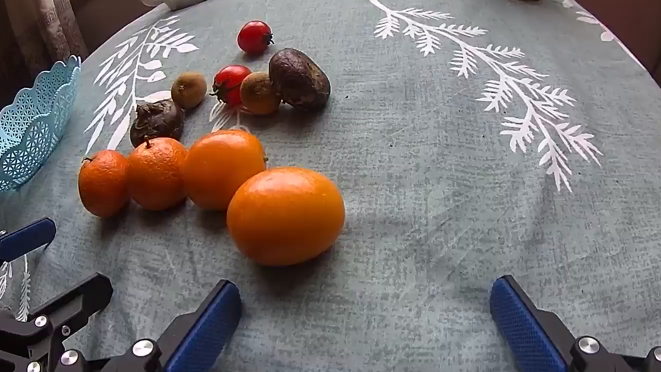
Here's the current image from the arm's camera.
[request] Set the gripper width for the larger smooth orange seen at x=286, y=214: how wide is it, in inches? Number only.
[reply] 1.7
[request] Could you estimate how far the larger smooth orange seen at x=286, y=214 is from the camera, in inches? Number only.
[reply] 4.0
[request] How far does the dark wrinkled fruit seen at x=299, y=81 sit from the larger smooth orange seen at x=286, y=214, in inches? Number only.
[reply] 3.3
